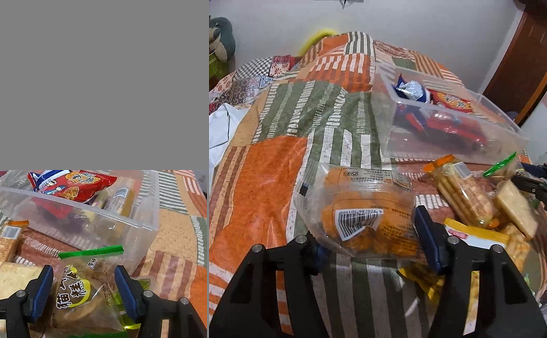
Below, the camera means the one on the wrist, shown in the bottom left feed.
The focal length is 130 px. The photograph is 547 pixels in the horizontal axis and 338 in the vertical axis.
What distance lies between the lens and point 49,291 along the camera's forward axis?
9.1cm

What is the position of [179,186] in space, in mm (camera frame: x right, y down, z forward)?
(264, -208, 336)

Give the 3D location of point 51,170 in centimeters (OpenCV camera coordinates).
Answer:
(-8.9, -15.0, 18.8)

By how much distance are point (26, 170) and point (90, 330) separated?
11.17 inches

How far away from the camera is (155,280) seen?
0.518 ft

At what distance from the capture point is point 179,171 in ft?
1.247

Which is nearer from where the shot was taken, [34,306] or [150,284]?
[34,306]

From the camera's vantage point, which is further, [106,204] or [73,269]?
[106,204]

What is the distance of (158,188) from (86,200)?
10.0cm

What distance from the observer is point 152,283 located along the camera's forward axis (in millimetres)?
155

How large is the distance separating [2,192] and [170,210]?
0.299 meters

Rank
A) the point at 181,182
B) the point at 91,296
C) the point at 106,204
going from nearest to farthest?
1. the point at 91,296
2. the point at 106,204
3. the point at 181,182

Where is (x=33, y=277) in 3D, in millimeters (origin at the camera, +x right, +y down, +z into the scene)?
(-64, 24, 109)

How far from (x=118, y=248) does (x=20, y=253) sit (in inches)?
5.12

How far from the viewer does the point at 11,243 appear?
13.6 cm

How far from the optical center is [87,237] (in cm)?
14.0

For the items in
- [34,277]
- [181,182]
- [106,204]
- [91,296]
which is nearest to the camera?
[91,296]

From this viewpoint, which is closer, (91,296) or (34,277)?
(91,296)

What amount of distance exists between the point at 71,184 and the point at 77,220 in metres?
0.091

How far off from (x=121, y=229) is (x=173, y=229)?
129mm

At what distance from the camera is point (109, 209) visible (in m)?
0.169

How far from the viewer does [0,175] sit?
0.596 metres

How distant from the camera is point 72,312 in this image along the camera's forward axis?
78 mm
